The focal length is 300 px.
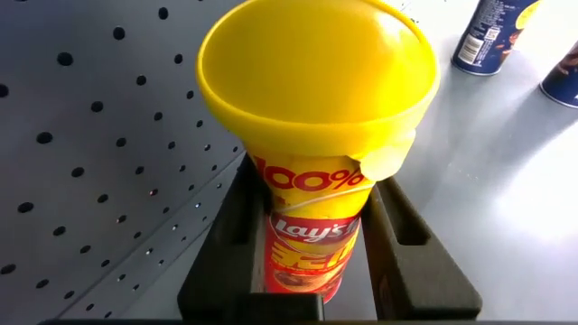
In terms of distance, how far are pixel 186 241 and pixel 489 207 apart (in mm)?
286

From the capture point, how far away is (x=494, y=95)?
1.278 ft

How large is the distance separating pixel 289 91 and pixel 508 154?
13.78 inches

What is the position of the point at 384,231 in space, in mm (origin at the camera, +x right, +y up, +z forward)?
(27, -18, 83)

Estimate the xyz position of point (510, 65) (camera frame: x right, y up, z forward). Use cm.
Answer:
(32.8, 15.6, 43.2)

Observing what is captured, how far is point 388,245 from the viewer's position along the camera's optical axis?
78 millimetres

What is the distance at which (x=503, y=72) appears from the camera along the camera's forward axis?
0.422 meters

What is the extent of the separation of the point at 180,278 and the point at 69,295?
0.079 m

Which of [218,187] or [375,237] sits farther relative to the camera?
[218,187]

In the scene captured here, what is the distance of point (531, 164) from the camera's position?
311 millimetres

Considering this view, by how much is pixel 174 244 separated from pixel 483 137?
352 millimetres

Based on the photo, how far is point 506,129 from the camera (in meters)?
0.347

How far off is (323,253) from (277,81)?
0.226 feet

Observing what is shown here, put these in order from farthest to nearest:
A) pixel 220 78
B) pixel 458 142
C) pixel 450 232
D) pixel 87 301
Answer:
pixel 458 142 → pixel 450 232 → pixel 87 301 → pixel 220 78

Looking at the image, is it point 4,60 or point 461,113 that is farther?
point 461,113

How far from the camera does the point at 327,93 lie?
2.65 inches

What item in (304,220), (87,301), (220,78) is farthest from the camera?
(87,301)

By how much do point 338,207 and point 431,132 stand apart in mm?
305

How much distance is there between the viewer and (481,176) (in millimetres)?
303

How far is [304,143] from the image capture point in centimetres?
6.6

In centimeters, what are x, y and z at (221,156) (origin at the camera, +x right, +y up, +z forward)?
(-5.8, 1.1, 25.1)

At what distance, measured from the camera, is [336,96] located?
2.62 inches

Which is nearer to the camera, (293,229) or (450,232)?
(293,229)
